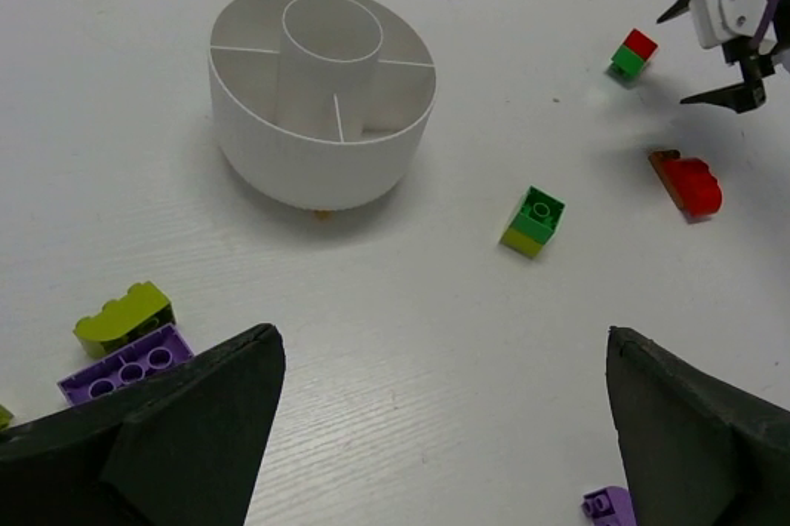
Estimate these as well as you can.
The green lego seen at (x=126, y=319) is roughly 2.4 cm across.
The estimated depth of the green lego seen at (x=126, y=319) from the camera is 32.4 cm.
